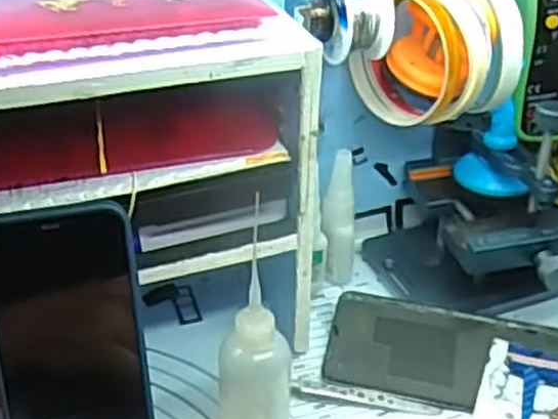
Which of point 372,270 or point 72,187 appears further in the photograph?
point 372,270

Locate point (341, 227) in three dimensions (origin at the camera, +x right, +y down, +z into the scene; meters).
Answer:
(0.042, 0.012, 0.524)

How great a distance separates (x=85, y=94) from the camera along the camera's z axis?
13.88 inches

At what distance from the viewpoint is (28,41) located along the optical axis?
0.357 metres

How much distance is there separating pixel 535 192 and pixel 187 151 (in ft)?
0.694

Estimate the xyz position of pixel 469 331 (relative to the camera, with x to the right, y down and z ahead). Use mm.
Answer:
(120, 77, 495)

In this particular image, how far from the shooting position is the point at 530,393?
456 mm

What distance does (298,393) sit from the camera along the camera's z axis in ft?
1.520

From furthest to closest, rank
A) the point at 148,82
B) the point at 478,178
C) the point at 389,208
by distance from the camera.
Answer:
the point at 389,208 > the point at 478,178 > the point at 148,82

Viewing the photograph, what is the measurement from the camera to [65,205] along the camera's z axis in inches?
15.14

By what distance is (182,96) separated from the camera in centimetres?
44.6

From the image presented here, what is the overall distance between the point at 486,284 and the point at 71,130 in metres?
0.296

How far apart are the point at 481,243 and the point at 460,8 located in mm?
141

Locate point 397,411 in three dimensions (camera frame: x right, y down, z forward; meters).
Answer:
(0.069, 0.117, 0.458)

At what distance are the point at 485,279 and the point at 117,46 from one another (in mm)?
307

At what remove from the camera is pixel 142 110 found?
0.437 m

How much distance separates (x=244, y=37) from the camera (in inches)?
15.00

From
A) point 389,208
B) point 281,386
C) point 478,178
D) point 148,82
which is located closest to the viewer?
point 148,82

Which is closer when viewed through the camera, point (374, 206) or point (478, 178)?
point (478, 178)

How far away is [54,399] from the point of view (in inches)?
21.22

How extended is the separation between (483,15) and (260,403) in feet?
0.827

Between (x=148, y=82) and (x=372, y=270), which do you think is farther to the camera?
(x=372, y=270)

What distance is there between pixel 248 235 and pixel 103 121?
0.332 ft
